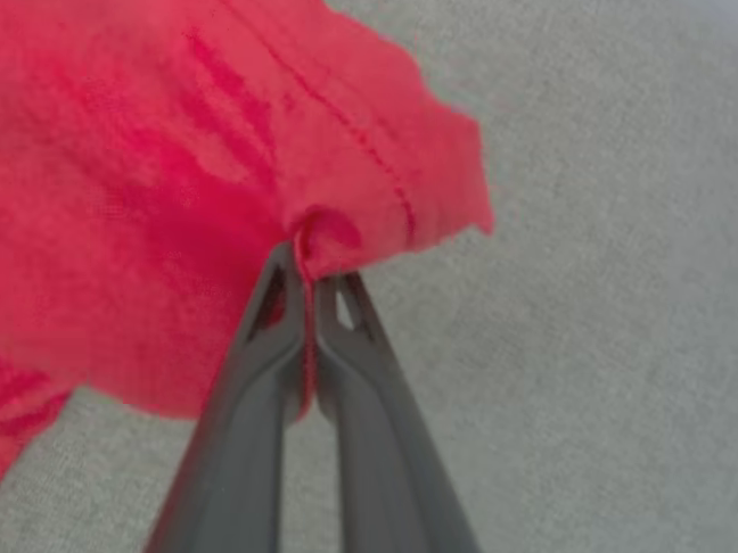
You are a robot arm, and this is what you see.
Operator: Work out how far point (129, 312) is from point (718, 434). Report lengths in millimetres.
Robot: 259 mm
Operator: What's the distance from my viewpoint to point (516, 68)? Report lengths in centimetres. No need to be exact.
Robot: 23 cm
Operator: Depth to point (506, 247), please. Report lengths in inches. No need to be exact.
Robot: 9 in
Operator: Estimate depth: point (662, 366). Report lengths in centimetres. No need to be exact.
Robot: 26 cm
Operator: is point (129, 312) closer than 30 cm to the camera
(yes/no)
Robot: yes
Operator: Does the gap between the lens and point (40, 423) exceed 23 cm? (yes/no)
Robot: no
